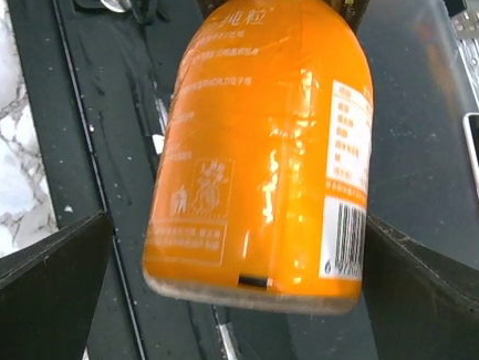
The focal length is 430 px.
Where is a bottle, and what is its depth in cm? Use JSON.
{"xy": [259, 213], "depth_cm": 9.8}
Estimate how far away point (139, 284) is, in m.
0.330
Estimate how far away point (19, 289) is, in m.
0.091
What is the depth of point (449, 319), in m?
0.077
